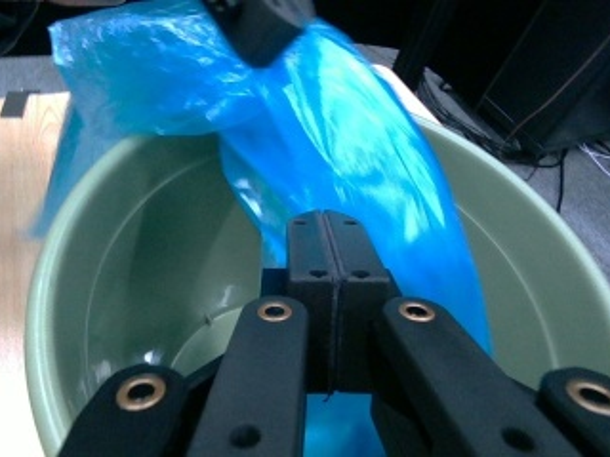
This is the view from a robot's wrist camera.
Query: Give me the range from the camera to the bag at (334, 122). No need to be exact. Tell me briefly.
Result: The distance between the lens and the bag at (334, 122) is 0.15 meters.
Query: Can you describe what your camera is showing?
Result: Your black gripper is over a round green tub with a shiny blue plastic bag draped into it, and there are cables on the floor behind.
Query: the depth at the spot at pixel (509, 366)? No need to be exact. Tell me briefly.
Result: The spot at pixel (509, 366) sits 0.20 meters from the camera.
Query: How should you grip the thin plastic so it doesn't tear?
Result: Pinch gently and avoid sharp tugs
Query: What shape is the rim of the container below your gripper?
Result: Round
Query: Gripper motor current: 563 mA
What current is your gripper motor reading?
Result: 563 mA
